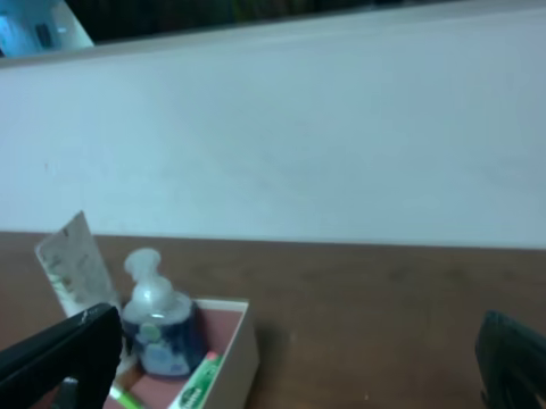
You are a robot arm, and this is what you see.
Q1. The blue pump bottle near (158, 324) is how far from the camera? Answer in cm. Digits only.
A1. 39.3

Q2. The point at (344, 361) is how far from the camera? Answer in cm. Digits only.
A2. 43.4

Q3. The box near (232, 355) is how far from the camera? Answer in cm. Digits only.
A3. 36.2

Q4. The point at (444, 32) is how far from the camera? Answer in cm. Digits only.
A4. 47.5

